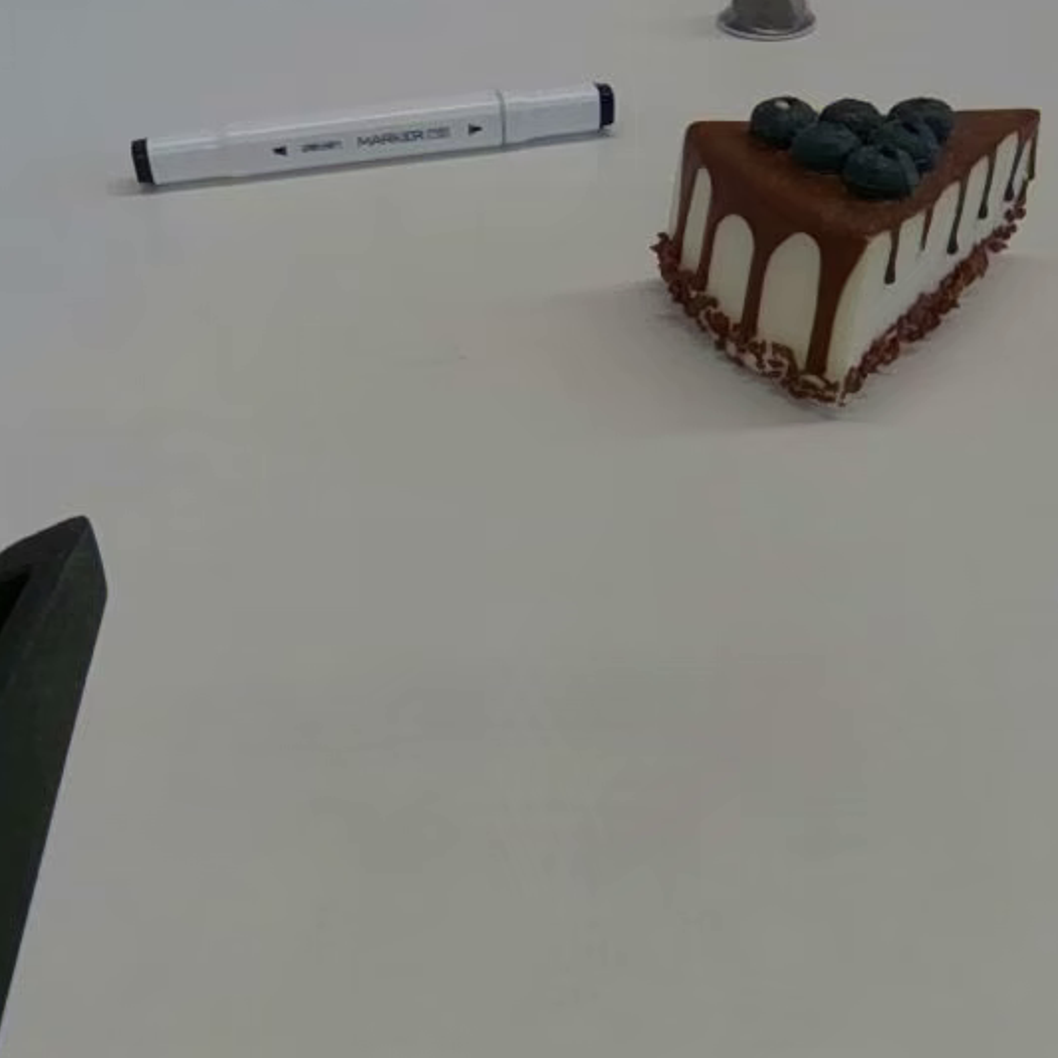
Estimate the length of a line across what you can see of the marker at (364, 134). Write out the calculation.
Real span ≈ 15.1 cm
Edges: (134, 161), (613, 105)
Span in the image = √((613 - 134)² + (161 - 105)²) = 482 px
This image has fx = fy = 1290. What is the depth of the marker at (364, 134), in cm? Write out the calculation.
Distance = focal length · real span / span in the image = 1290 · 15.1 / 482 = 40.4 cm
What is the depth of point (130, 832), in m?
0.217
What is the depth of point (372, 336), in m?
0.331
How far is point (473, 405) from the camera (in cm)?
30.6
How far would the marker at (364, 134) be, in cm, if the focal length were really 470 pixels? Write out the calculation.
Distance = focal length · real span / span in the image = 470 · 15.1 / 482 = 14.7 cm
